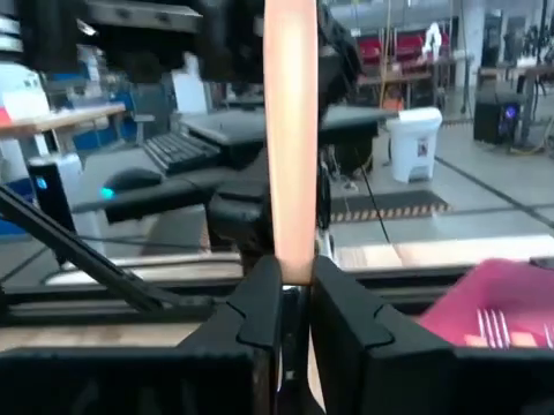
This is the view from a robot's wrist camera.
From the lens, point column 263, row 240 is about 38.0 centimetres away.
The distance from the camera to point column 503, row 327 is 37.4 centimetres.
The orange-handled fork at column 290, row 137 has a depth from the camera of 8.9 centimetres.
The distance between the lens and point column 436, row 265 is 48.6 centimetres.
The camera is separated from point column 5, row 78 by 342.2 centimetres.
